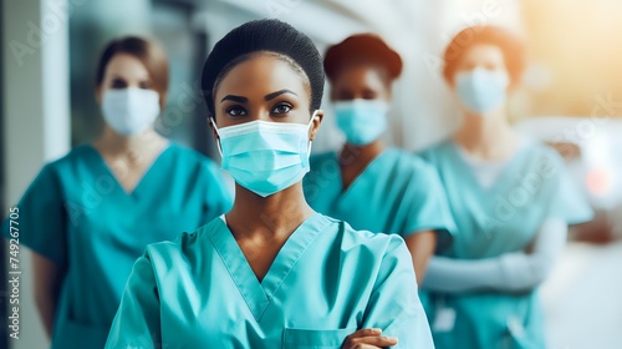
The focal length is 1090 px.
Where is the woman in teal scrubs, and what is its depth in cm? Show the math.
Position in the image: (370, 161)
Opposite edges: (342, 41), (419, 281)
Size in the image = √((419 - 342)² + (281 - 41)²) = 252 px
Actual size ≈ 48.5 cm
Distance = focal length · actual size / size in the image = 1090 · 48.5 / 252 = 209.8 cm
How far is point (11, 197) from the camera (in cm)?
224.2
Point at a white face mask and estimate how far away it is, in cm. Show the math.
Position in the image: (129, 109)
Opposite edges: (102, 110), (158, 109)
Size in the image = √((158 - 102)² + (110 - 109)²) = 56 px
Actual size ≈ 11.1 cm
Distance = focal length · actual size / size in the image = 1090 · 11.1 / 56 = 216.1 cm
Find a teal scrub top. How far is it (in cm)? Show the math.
Position in the image: (382, 195)
Opposite edges: (305, 180), (448, 208)
Size in the image = √((448 - 305)² + (208 - 180)²) = 146 px
Actual size ≈ 28.3 cm
Distance = focal length · actual size / size in the image = 1090 · 28.3 / 146 = 211.3 cm
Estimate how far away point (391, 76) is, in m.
2.109
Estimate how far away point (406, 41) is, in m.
2.117
